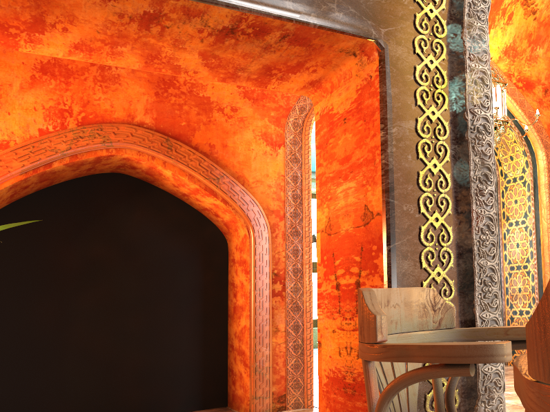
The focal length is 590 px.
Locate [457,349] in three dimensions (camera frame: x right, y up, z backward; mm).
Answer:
(462, -369, -1437)

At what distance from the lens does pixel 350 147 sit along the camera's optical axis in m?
4.00

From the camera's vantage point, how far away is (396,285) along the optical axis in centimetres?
342

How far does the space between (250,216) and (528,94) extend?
456 centimetres

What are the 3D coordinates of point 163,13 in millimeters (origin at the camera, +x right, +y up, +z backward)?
(-580, 1029, -3489)

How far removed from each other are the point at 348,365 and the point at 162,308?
351 cm

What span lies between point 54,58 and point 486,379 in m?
4.96

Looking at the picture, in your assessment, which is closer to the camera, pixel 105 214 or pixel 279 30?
pixel 279 30

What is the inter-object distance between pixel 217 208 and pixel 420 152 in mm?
3469

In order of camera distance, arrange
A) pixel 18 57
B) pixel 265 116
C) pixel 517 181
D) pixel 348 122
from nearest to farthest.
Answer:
1. pixel 348 122
2. pixel 18 57
3. pixel 265 116
4. pixel 517 181

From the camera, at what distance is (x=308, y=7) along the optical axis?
352 centimetres

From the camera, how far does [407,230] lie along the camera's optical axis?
3.50 m

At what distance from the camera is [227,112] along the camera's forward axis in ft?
21.9

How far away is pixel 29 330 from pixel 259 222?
2.39 meters

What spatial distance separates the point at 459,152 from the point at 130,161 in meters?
3.80

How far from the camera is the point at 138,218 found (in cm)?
704

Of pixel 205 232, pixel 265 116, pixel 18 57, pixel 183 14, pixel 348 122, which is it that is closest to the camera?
pixel 183 14

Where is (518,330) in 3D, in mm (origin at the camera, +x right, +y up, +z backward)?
(873, -454, -1984)

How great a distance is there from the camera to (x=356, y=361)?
3756mm

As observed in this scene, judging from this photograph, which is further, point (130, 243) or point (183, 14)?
point (130, 243)

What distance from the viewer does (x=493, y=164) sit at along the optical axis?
12.0 ft

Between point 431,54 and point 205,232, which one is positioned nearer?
point 431,54

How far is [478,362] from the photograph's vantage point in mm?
1397
